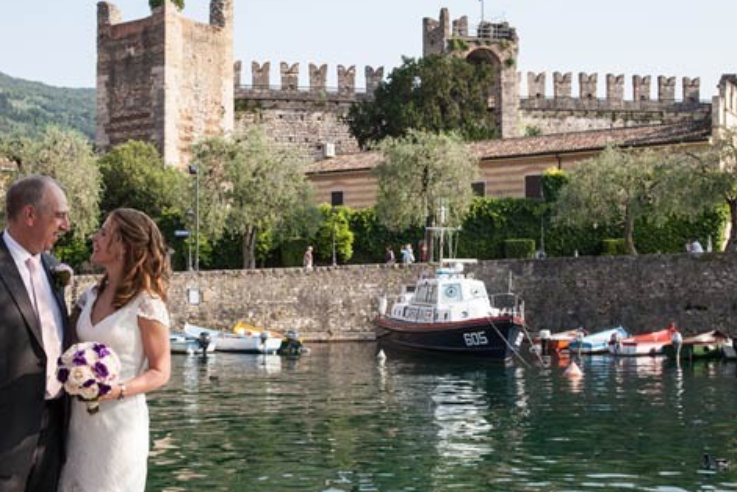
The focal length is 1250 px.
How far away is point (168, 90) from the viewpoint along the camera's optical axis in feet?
195

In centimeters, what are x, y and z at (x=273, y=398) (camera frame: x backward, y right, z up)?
(-2391, -183, -292)

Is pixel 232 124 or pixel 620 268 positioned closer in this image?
pixel 620 268

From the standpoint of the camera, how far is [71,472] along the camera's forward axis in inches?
231

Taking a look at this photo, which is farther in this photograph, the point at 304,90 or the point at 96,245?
the point at 304,90

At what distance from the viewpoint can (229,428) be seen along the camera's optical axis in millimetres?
18984

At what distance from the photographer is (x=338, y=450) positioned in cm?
1638

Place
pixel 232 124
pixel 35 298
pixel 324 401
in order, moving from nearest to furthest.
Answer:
pixel 35 298 < pixel 324 401 < pixel 232 124

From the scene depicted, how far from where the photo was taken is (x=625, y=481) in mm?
13731

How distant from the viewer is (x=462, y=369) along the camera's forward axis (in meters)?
32.6

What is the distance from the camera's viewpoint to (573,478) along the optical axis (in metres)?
14.0

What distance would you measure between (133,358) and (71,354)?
1.34 feet

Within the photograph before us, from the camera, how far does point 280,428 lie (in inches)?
747

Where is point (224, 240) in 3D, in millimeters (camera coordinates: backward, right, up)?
(-51878, -5987, 228)

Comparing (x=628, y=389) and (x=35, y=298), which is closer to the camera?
(x=35, y=298)

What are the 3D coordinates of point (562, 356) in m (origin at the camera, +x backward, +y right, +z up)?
(-37.25, 5.76, -3.28)

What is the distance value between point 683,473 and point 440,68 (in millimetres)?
50377

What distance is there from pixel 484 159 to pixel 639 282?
44.9ft

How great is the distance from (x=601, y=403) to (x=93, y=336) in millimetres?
17849

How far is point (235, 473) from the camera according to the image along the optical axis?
14.4 m

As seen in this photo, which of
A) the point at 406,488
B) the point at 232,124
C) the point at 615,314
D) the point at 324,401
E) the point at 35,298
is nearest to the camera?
the point at 35,298

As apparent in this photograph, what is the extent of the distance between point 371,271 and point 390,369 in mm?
13354

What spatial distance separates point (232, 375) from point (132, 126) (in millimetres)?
32642
